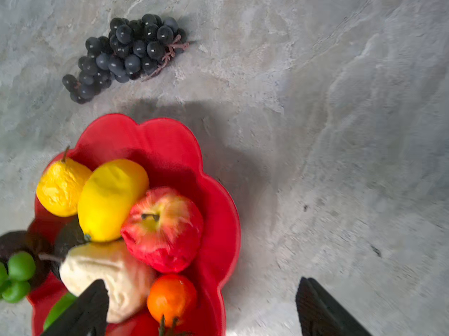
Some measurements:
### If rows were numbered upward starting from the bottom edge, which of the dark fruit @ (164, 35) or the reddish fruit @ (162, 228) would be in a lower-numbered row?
the reddish fruit

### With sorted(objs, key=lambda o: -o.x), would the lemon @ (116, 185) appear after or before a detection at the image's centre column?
after

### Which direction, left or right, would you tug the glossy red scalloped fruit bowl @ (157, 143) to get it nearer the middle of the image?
right

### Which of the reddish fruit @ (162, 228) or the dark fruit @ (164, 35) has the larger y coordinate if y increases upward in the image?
the dark fruit

